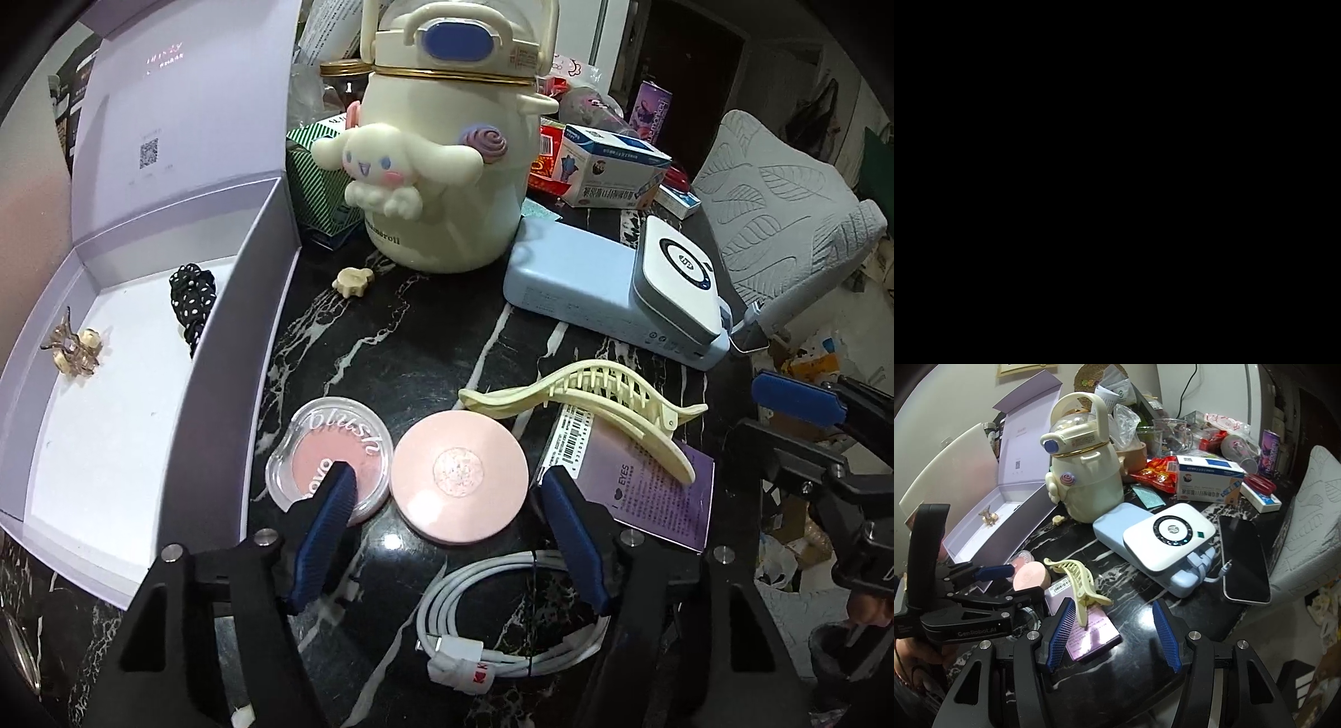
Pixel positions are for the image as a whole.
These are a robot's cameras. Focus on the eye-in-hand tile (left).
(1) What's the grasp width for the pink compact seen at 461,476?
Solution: Around 4.9 cm
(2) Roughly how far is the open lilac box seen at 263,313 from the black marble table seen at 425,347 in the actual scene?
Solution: Around 8.7 cm
